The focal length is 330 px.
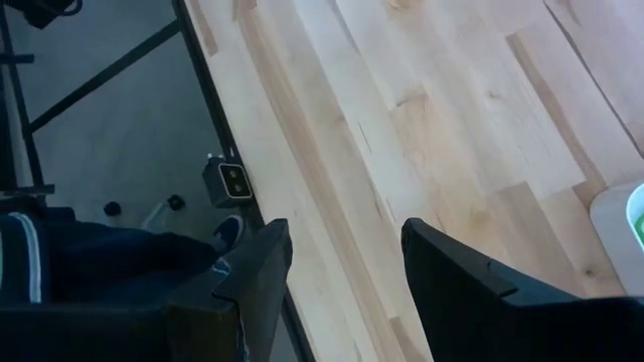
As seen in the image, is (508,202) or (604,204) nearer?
(604,204)

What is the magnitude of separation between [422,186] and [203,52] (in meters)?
0.34

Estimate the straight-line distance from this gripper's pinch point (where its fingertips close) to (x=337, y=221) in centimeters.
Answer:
26.2

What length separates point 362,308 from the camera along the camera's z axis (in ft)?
1.16

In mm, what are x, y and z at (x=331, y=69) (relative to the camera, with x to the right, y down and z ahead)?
(13, -129, 381)

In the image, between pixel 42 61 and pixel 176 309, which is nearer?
pixel 176 309

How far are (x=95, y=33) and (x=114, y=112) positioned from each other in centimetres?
47.5

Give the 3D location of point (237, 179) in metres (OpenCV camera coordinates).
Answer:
(-0.096, -0.001, 0.381)

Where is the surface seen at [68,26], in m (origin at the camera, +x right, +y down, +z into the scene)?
(-1.417, -0.865, 1.819)

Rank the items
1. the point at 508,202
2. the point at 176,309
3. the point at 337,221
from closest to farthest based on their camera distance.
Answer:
the point at 176,309 < the point at 508,202 < the point at 337,221

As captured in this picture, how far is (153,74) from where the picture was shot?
157.5cm

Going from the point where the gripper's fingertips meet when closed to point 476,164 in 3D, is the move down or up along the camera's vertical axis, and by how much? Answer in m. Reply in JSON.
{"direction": "up", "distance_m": 0.034}

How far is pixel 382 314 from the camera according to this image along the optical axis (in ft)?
1.14

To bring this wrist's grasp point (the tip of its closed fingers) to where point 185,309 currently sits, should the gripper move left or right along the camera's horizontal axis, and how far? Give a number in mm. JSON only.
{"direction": "left", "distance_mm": 27}

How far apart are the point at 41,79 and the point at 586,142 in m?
2.51

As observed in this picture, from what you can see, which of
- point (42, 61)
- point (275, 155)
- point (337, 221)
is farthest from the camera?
point (42, 61)

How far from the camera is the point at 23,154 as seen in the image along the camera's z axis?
187.8 centimetres

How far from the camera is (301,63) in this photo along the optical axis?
39.5 centimetres

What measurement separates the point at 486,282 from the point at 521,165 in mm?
295

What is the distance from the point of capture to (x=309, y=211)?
1.250 feet

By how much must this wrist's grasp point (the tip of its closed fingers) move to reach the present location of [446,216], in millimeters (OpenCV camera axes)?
(117, 18, 222)

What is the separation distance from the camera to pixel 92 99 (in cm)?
172.1

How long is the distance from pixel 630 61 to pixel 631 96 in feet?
0.10

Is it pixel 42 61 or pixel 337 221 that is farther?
pixel 42 61

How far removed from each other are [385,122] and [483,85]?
0.10m

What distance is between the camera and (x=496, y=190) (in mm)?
316

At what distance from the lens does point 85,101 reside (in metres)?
1.74
